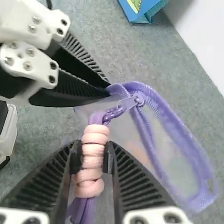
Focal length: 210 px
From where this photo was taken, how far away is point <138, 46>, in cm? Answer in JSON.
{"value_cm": 53.5}
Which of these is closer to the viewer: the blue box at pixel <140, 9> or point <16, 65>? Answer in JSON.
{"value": "point <16, 65>"}
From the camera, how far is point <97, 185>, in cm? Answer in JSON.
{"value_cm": 13.6}
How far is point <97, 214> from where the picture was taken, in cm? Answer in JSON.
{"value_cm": 32.2}
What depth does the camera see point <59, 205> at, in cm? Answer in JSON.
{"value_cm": 8.7}
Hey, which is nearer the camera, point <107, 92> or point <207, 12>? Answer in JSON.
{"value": "point <107, 92>"}
